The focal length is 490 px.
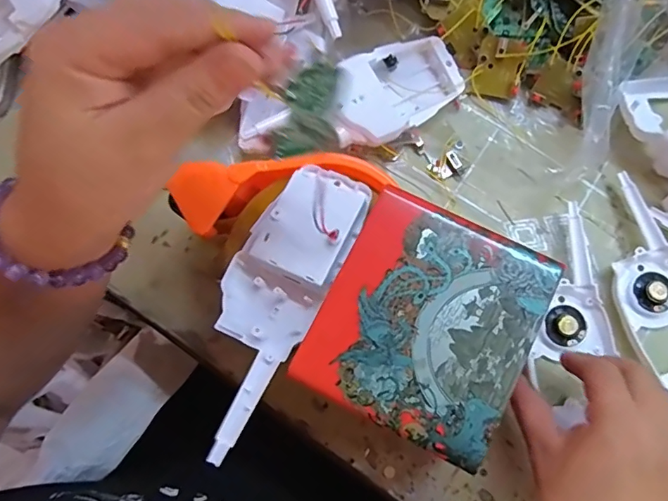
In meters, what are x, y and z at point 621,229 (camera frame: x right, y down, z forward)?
(0.212, -0.016, 0.342)

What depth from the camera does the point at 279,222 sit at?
28.1 cm

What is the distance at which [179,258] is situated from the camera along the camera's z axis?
36.8cm

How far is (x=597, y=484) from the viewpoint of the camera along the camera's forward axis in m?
0.224

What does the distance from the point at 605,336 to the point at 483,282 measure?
0.131 m

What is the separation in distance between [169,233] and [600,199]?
0.322 meters

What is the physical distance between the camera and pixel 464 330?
0.248 meters

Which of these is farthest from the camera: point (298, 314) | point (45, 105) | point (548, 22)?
point (548, 22)

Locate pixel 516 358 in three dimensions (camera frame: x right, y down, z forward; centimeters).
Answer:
(9.3, 5.5, 24.2)

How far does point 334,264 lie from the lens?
26.9cm

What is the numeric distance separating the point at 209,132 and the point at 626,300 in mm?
324

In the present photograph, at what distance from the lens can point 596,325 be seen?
1.053 ft

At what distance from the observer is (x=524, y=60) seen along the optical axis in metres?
0.358

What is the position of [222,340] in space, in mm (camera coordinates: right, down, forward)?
(-77, 64, 354)

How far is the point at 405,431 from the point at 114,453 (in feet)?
0.902

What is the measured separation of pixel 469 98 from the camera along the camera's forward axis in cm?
37.4

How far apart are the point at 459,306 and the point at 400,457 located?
13.2cm

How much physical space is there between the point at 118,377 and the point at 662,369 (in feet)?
1.355

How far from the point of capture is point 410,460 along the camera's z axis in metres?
0.322

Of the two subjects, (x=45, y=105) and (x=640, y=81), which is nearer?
(x=45, y=105)

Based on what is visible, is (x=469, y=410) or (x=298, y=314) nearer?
(x=469, y=410)

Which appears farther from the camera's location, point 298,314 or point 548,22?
point 548,22

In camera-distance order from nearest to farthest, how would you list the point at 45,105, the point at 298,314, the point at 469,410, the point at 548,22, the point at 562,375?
1. the point at 45,105
2. the point at 469,410
3. the point at 298,314
4. the point at 562,375
5. the point at 548,22
